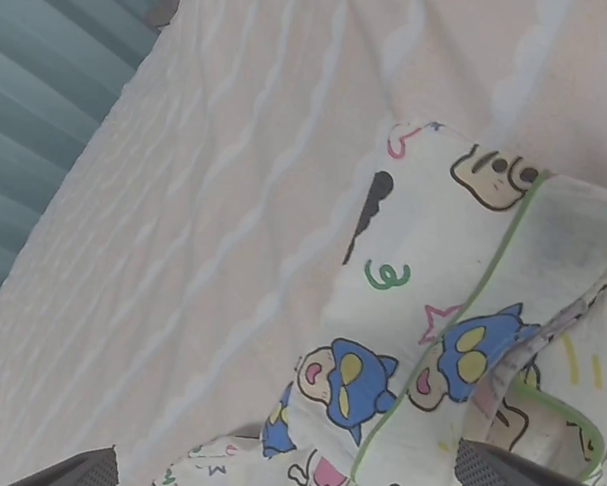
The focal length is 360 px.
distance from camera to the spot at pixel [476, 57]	0.168 m
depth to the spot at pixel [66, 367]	0.401 m
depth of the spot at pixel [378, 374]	0.149 m
